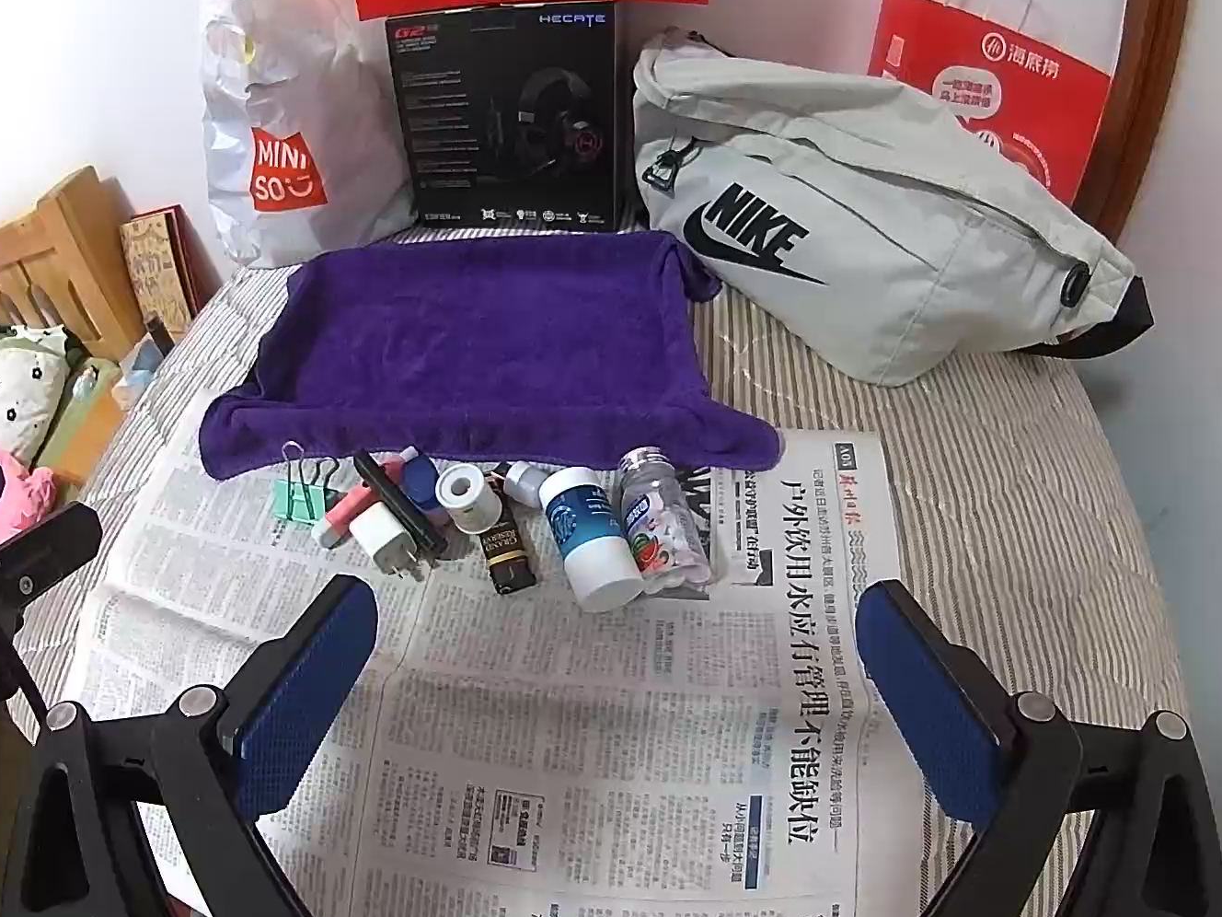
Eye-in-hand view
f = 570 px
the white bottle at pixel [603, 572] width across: 0.03 m.
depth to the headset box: 0.46 m.
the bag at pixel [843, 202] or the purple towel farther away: The purple towel.
